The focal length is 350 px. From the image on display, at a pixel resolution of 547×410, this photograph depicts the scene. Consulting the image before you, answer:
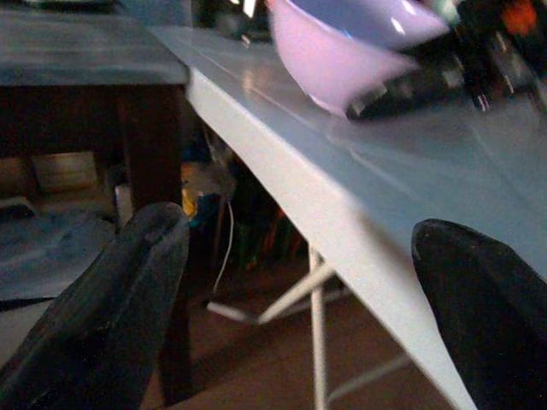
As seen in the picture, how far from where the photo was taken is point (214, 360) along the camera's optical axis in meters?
0.84

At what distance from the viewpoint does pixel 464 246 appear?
0.08 m

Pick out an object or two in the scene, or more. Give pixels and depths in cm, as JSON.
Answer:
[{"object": "bowl", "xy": [343, 52], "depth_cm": 19.7}]

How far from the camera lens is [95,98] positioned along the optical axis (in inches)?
12.92

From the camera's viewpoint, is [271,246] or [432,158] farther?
[271,246]

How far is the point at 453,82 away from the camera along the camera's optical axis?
19.9 cm

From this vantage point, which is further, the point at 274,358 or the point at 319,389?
the point at 274,358

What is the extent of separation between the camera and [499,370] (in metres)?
0.07

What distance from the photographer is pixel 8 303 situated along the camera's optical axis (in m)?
0.65

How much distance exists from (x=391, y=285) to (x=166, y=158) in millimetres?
321

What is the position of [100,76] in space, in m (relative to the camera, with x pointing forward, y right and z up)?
(0.314, -0.163, 0.119)

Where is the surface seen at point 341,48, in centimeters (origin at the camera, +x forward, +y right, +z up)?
(19.5, 3.6, 9.0)

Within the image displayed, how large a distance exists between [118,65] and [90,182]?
664 mm

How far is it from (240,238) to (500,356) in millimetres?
932

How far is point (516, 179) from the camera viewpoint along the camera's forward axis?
20.7cm

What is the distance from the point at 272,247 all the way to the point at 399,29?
826 mm

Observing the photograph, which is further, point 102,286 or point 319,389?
point 319,389

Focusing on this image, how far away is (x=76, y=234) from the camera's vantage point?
79.4 cm
